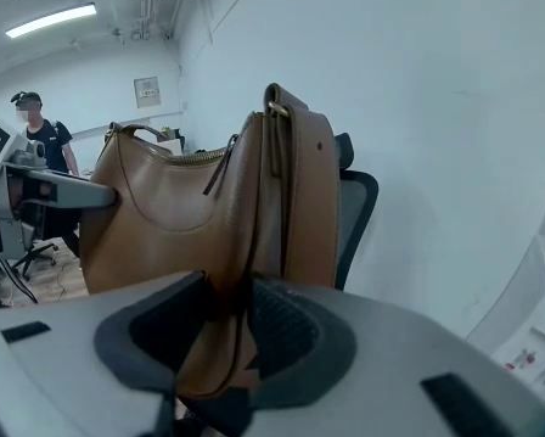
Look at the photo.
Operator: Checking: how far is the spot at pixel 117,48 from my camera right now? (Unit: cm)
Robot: 150.1 centimeters
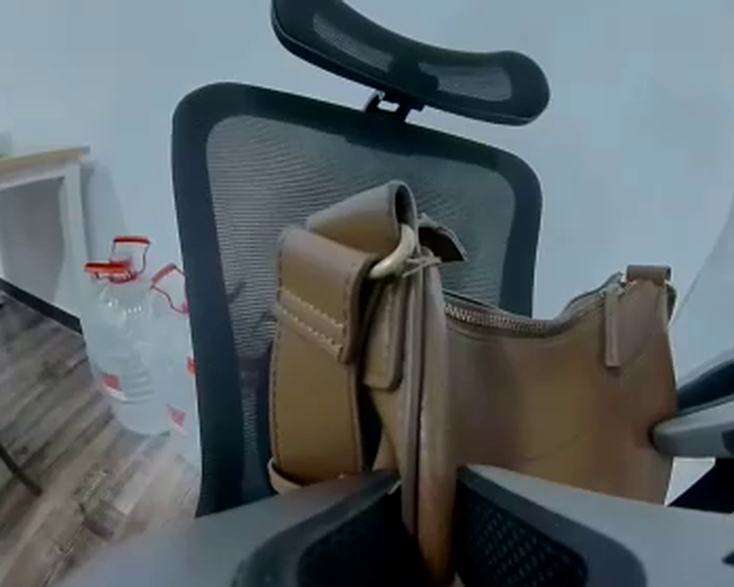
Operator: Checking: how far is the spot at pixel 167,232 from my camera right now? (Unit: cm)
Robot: 75.5 centimeters
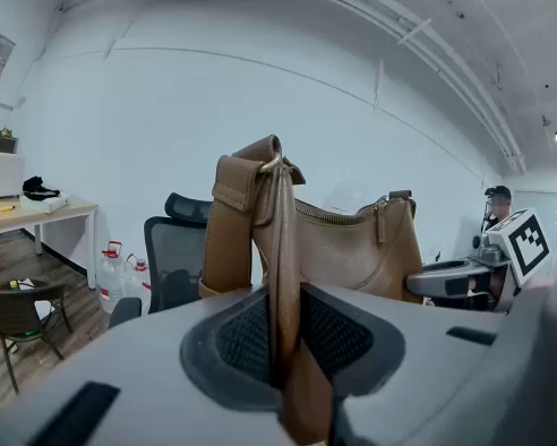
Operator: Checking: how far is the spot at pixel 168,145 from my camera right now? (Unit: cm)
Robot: 101.0 centimeters
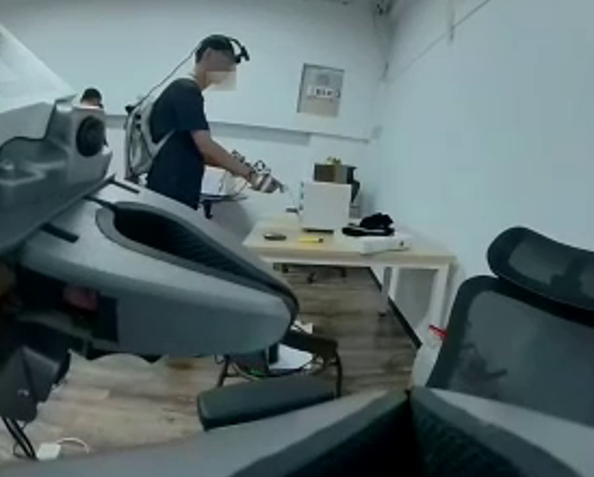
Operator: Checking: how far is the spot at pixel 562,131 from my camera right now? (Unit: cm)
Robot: 78.4 centimeters
